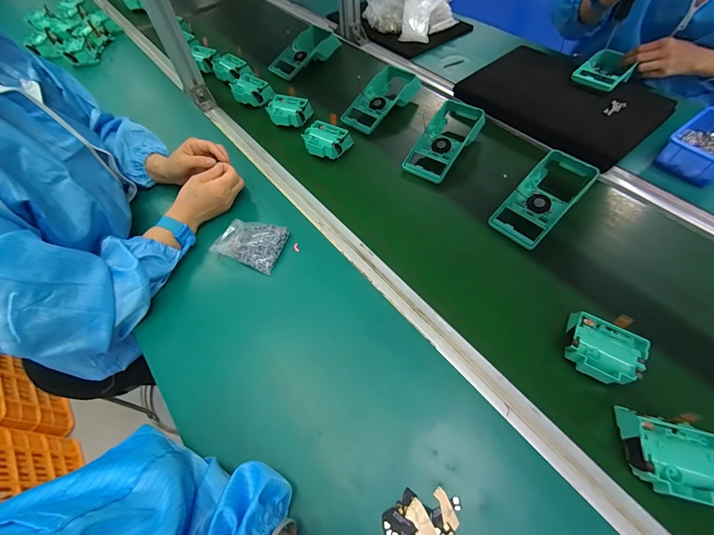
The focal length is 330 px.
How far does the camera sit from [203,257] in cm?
51.2

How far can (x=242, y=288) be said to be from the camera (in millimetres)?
481

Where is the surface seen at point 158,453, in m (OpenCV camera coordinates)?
(-0.165, 0.154, 0.272)

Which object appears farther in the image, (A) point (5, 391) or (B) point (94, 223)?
(A) point (5, 391)

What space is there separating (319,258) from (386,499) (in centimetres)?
31.5

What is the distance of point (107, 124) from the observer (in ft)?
1.929

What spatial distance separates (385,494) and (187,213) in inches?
18.11

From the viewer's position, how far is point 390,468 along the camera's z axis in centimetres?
34.9

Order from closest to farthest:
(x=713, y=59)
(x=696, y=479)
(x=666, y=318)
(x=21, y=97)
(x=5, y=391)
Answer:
1. (x=696, y=479)
2. (x=21, y=97)
3. (x=666, y=318)
4. (x=713, y=59)
5. (x=5, y=391)

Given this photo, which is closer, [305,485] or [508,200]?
[305,485]

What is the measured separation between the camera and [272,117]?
0.669 metres

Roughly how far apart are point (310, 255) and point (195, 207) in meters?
0.192

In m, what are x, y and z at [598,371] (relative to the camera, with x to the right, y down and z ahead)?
(0.270, 0.117, 0.366)

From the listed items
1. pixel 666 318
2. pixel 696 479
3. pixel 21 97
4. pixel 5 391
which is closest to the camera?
pixel 696 479

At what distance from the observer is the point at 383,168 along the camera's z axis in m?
0.611

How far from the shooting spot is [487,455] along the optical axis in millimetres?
347

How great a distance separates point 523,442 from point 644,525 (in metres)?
0.118

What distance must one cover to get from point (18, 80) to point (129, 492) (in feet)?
1.581

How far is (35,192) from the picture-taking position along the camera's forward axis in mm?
360

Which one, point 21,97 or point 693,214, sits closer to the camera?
point 21,97

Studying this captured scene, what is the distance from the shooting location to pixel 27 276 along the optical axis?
34.1 centimetres

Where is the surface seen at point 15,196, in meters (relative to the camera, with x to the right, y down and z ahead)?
(-0.346, -0.072, 0.332)

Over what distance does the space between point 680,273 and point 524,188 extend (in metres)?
0.263
